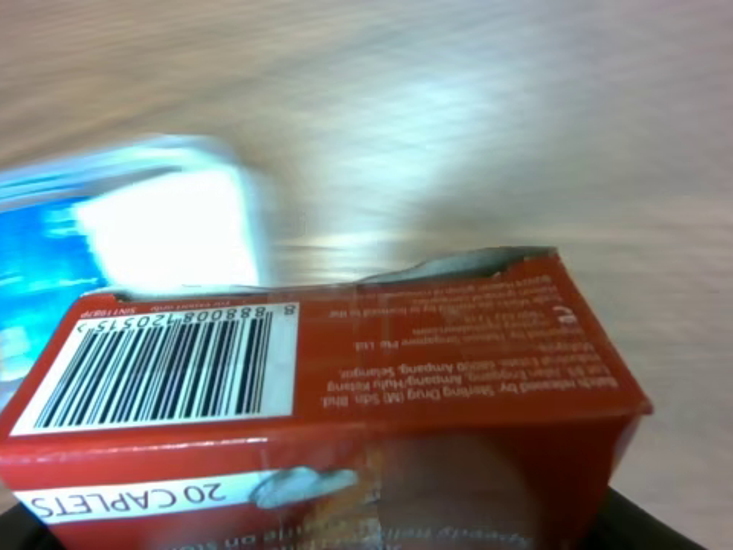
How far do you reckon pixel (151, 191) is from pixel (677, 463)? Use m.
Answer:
0.339
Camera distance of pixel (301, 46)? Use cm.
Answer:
29.9
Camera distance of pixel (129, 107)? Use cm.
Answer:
31.9
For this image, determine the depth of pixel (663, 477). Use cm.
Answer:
31.0
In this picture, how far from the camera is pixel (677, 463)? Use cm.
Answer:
30.8
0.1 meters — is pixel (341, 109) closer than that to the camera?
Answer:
no
